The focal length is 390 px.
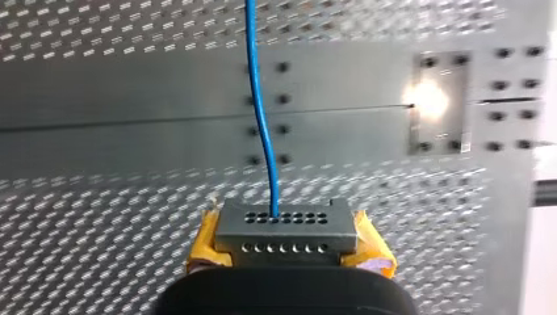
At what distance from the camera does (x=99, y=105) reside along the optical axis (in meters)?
0.397

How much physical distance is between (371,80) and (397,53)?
1.38 inches

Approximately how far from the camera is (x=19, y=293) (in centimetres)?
43.7

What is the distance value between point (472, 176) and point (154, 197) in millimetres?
329

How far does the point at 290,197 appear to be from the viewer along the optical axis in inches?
16.31

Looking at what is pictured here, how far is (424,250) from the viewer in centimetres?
42.3

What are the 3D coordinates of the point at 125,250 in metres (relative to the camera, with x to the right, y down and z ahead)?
(-0.166, 0.088, 0.427)

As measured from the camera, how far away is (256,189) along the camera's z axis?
1.352 ft

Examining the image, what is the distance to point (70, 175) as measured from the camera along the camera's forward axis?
41.1 cm

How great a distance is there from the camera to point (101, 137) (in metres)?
0.403

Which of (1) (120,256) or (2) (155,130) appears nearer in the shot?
(2) (155,130)

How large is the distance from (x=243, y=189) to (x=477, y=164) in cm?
24.0

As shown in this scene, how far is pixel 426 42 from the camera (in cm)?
38.0

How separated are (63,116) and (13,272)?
0.605 feet

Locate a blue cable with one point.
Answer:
(260,110)

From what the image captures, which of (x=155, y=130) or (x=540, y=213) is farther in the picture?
(x=540, y=213)

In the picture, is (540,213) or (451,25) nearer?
(451,25)

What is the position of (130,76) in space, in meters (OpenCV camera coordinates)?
(-0.147, -0.091, 0.391)

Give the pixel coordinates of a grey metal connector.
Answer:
[285,230]
